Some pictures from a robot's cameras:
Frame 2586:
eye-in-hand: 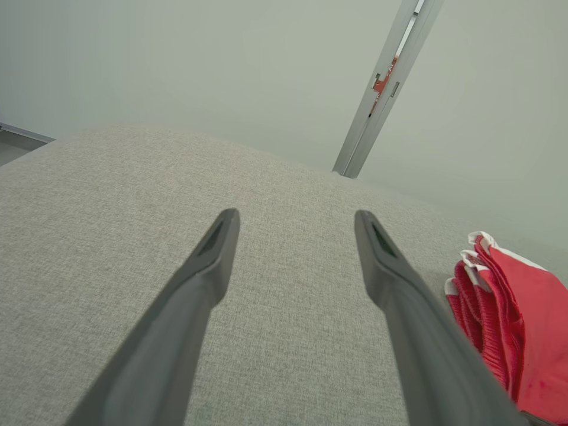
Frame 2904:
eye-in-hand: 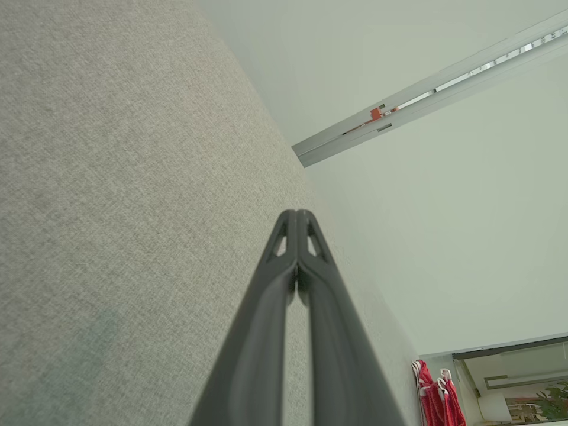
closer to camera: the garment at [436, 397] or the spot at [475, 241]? garment at [436, 397]
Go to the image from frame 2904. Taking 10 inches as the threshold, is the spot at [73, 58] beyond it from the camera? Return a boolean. false
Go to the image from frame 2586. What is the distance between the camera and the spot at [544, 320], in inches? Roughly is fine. 9
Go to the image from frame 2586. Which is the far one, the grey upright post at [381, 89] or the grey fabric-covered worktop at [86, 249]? grey upright post
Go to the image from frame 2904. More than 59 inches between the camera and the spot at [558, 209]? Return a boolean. false
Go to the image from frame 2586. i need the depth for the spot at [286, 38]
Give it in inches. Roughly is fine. 25
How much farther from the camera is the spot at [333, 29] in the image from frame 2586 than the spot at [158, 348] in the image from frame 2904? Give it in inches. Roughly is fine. 17
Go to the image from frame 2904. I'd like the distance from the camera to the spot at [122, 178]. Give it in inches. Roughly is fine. 7
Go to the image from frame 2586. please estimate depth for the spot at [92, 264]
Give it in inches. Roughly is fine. 8
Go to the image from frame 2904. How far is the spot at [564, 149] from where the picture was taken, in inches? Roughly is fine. 25
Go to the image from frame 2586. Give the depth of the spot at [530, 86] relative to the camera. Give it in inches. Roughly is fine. 24
